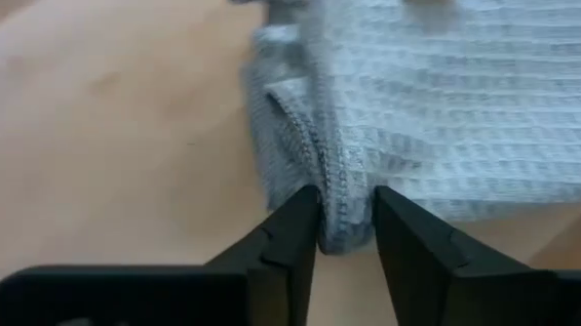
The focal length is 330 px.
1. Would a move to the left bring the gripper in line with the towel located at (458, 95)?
No
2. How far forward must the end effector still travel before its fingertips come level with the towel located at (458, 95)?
0.045 meters
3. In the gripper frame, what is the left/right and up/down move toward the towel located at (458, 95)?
Right: 0.049 meters and up: 0.026 meters
